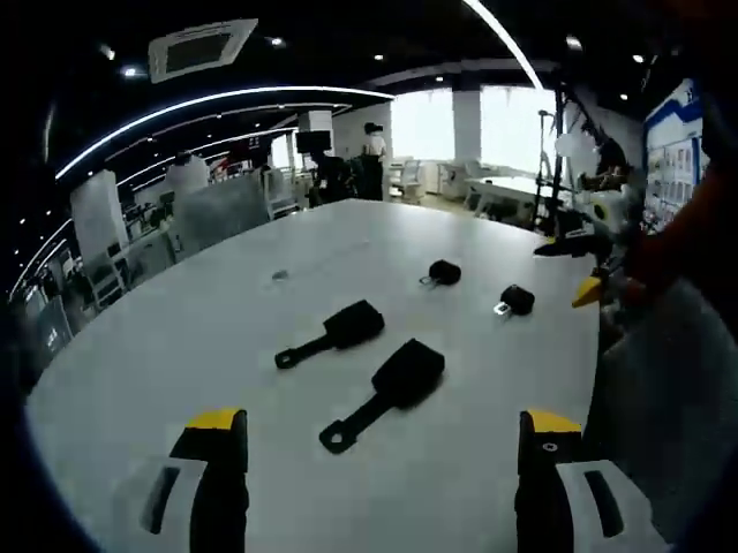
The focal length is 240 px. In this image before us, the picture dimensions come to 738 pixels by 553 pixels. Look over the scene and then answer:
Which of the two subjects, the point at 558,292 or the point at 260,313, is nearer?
the point at 260,313

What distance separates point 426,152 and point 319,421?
492.6 cm

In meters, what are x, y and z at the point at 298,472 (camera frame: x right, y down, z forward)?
(-0.074, 0.162, 0.169)

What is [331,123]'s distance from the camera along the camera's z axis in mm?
4850

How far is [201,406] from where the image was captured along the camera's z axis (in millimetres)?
213

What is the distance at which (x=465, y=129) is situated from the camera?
11.507 ft

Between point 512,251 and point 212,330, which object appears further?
point 512,251

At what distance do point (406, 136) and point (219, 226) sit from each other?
4.542 m

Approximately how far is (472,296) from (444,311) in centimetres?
8.2

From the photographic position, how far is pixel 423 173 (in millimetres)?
4269

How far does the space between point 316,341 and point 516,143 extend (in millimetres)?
4511

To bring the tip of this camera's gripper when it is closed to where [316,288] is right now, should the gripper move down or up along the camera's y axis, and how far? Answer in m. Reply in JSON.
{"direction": "up", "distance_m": 0.070}

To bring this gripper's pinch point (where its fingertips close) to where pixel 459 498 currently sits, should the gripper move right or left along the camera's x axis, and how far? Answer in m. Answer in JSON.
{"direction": "right", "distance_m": 0.065}

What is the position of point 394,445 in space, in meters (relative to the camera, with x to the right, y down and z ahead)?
(0.014, 0.143, 0.201)

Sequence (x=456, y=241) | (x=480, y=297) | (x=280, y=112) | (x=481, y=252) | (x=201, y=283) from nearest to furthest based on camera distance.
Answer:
(x=480, y=297) < (x=201, y=283) < (x=481, y=252) < (x=456, y=241) < (x=280, y=112)

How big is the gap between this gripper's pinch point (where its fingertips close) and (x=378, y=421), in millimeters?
130

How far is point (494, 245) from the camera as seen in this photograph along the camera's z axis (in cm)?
69.4

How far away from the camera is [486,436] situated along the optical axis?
0.659 ft

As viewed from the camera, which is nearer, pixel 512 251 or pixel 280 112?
pixel 512 251

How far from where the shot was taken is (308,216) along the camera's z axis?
1.042 metres

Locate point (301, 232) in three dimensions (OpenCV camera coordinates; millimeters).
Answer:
(-277, -221, 809)

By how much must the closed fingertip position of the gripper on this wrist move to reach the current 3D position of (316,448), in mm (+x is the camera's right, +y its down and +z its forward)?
(-64, 88, 78)

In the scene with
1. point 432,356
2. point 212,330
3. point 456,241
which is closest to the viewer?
point 432,356

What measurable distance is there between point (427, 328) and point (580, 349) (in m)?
0.266

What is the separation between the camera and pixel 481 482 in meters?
0.158

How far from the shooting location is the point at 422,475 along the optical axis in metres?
0.172

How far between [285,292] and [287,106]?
19.280 feet
